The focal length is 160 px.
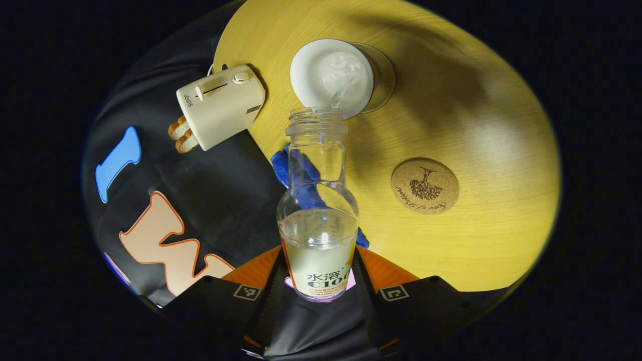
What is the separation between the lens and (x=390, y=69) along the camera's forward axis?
3.92 inches

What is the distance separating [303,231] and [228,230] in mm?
398

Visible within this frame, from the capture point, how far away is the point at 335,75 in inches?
4.83

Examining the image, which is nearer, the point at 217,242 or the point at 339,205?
the point at 339,205

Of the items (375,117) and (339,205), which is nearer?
(339,205)

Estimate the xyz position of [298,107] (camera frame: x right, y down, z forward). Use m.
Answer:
(-0.038, -0.141, 0.235)

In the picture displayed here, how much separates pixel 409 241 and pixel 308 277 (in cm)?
23.3

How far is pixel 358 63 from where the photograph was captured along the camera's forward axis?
0.324 ft

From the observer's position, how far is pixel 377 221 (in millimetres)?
283

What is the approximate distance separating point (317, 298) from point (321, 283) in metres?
0.03

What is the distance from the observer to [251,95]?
0.759 ft

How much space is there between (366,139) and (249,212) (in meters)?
0.39

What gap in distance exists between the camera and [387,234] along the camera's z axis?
11.18 inches

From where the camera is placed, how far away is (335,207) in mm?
92

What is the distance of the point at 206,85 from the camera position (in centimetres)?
17.0

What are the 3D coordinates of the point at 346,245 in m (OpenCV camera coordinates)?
(0.016, 0.046, 0.096)

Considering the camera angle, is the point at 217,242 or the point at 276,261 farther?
the point at 217,242

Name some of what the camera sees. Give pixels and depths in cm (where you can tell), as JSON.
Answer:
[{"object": "coaster", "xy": [424, 185], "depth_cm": 16.3}, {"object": "fuller teacup", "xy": [332, 77], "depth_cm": 12.6}, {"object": "counter", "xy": [476, 250]}, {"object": "water bottle", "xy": [318, 200]}]
